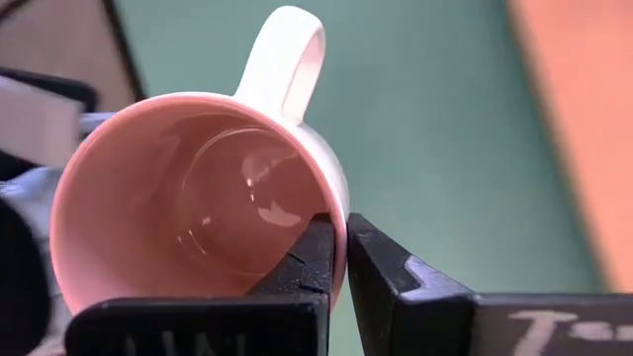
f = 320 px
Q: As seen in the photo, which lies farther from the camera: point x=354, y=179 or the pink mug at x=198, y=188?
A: point x=354, y=179
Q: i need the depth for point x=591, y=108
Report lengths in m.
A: 0.140 m
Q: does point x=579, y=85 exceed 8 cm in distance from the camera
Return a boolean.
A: true
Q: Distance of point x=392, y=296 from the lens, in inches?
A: 2.4 in
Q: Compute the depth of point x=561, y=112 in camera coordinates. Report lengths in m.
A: 0.144 m
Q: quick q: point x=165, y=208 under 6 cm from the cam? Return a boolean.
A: false
